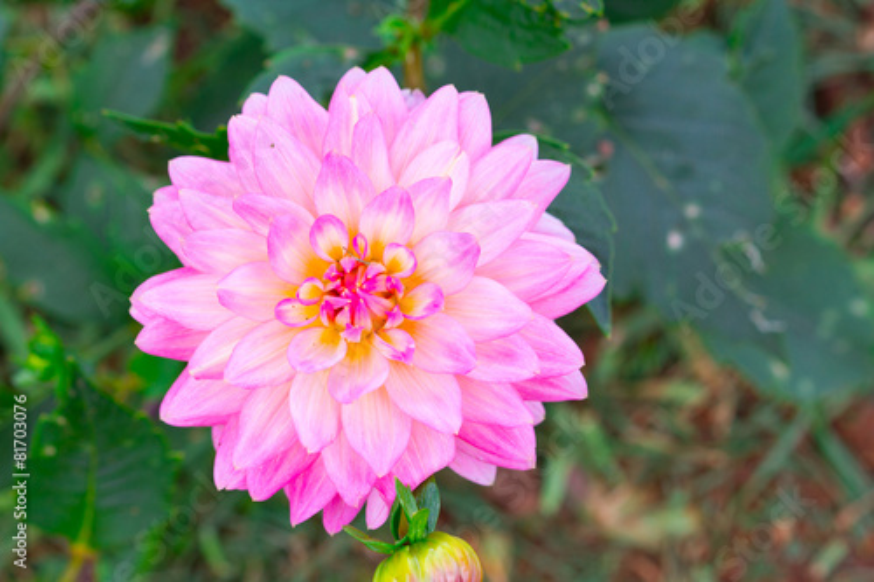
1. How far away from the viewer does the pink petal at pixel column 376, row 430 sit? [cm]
30.9 centimetres
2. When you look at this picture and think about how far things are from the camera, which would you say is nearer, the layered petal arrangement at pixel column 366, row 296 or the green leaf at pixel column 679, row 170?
the layered petal arrangement
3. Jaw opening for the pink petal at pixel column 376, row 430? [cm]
2.0 centimetres
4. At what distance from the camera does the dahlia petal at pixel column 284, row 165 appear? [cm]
31.0 centimetres
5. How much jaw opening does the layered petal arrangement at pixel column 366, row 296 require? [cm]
11.9 centimetres
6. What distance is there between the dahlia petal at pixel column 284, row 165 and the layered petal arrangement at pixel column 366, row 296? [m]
0.039 metres
